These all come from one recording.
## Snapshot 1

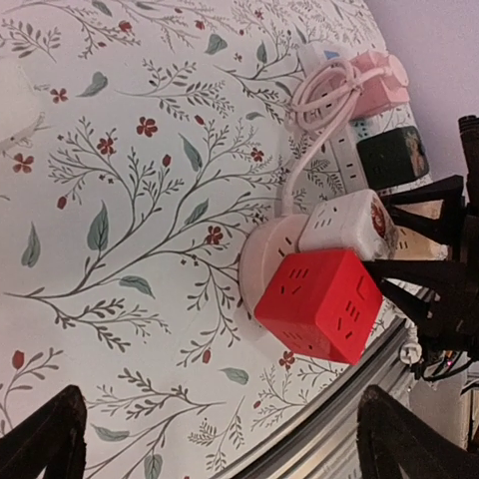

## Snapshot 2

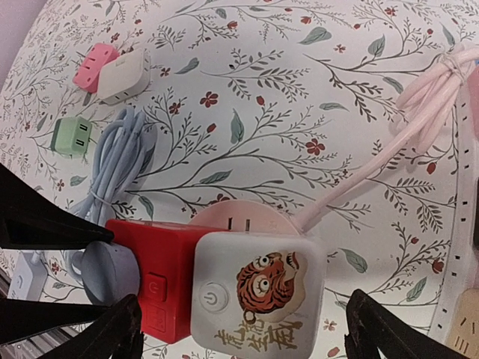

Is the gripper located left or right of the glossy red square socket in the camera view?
right

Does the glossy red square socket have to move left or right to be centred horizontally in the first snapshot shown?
left

